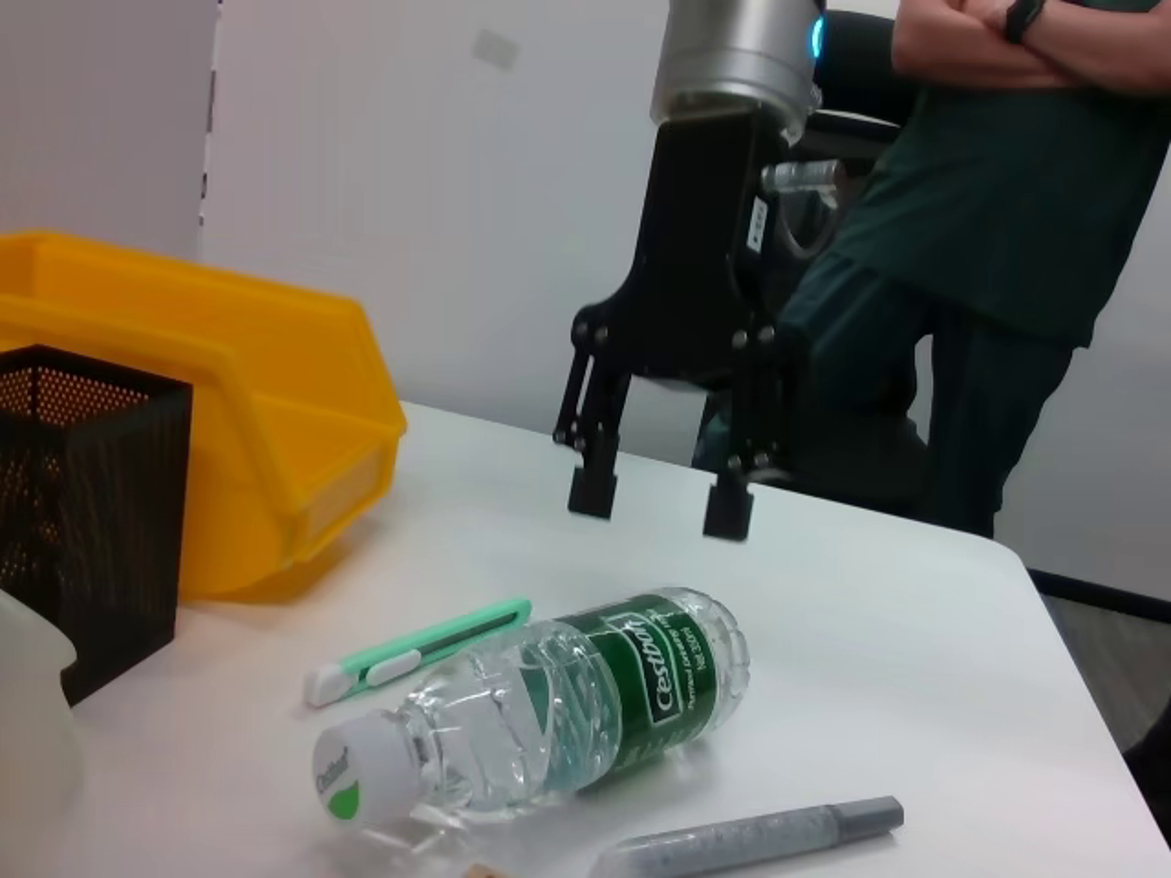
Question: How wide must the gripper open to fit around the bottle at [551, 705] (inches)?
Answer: 2.2 in

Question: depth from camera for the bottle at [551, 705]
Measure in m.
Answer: 0.372 m

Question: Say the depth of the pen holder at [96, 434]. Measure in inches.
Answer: 14.8 in

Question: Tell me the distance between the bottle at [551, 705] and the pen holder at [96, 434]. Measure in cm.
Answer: 17.7 cm

